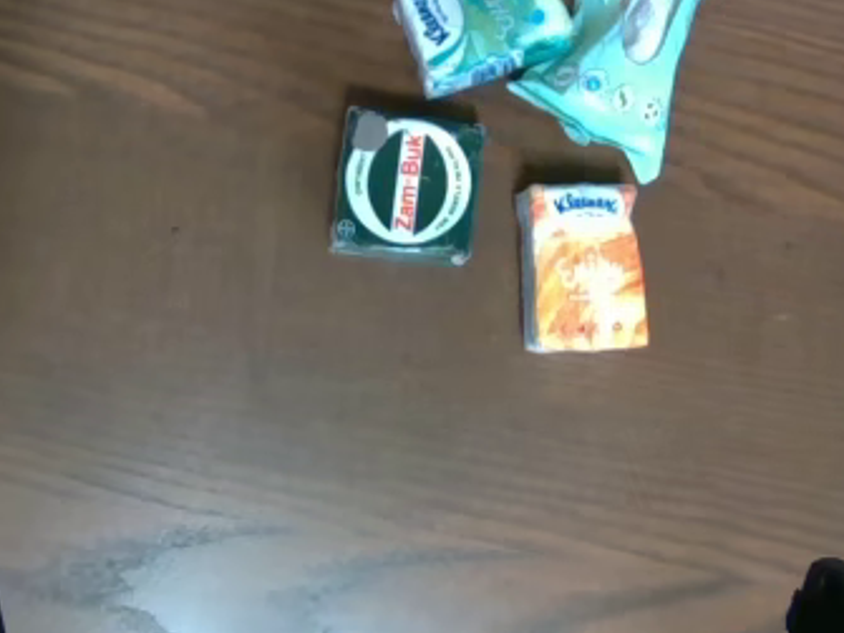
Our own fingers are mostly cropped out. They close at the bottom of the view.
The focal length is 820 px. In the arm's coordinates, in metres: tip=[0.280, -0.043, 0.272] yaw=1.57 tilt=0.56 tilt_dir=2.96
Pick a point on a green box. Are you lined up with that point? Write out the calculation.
Green box: pixel (414, 155)
Where the gripper would land: (317, 450)
Offset right in the picture ≈ 0.039 m
Offset up in the picture ≈ 0.131 m
Picture right, in the arm's axes = (cos(yaw), sin(yaw)) = (cos(1.57), sin(1.57)) = (0.001, 1.000)
Picture up, in the arm's axes = (-sin(yaw), cos(yaw)) = (-1.000, 0.001)
Move = offset right * picture right + offset up * picture up = 0.039 * (0.001, 1.000) + 0.131 * (-1.000, 0.001) = (-0.131, 0.039) m
New position = tip + move = (0.280, -0.043) + (-0.131, 0.039) = (0.149, -0.004) m
Distance to move = sqrt((-0.131)^2 + 0.039^2) = 0.137 m
Lined up (within 0.02 m)? 0.137 >= 0.02, so no
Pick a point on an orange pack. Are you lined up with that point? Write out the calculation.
Orange pack: pixel (580, 253)
Where the gripper would land: (317, 450)
Offset right in the picture ≈ 0.112 m
Offset up in the picture ≈ 0.087 m
Picture right, in the arm's axes = (cos(yaw), sin(yaw)) = (cos(1.57), sin(1.57)) = (0.001, 1.000)
Picture up, in the arm's axes = (-sin(yaw), cos(yaw)) = (-1.000, 0.001)
Move = offset right * picture right + offset up * picture up = 0.112 * (0.001, 1.000) + 0.087 * (-1.000, 0.001) = (-0.087, 0.112) m
New position = tip + move = (0.280, -0.043) + (-0.087, 0.112) = (0.193, 0.069) m
Distance to move = sqrt((-0.087)^2 + 0.112^2) = 0.142 m
Lined up (within 0.02 m)? 0.142 >= 0.02, so no
